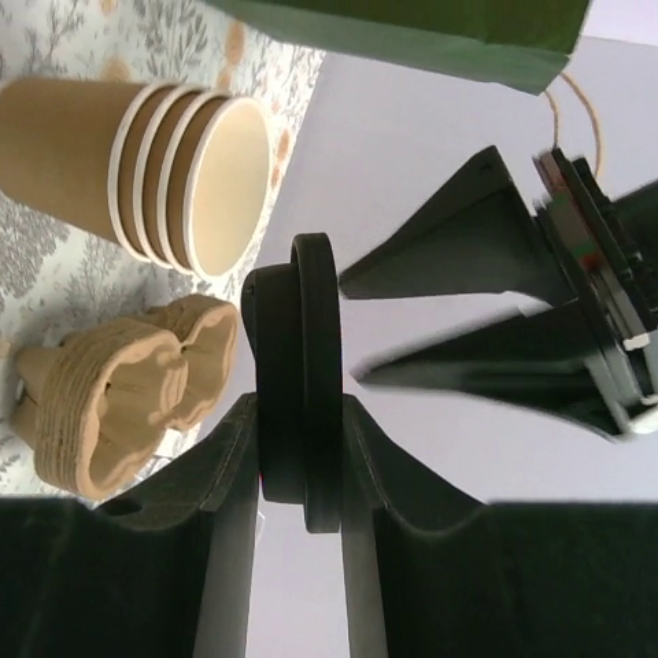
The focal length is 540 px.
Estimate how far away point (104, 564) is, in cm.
4.1
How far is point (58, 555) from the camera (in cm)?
3.4
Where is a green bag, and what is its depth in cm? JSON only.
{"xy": [516, 44], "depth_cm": 30.8}
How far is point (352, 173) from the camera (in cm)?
74.1
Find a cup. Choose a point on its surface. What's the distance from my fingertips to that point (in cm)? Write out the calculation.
Where the fingertips would meet: at (299, 404), depth ≈ 14.9 cm
Cup: at (224, 156), depth ≈ 27.1 cm
Ahead = object depth - fingertip depth = 27.1 - 14.9 = 12.2 cm
Right of the fingertips ≈ -3.9 cm
Down from the fingertips ≈ -10.9 cm
Total distance = √(ahead² + right² + down²) = √(12.2² + (-3.9)² + (-10.9)²) = 16.8 cm
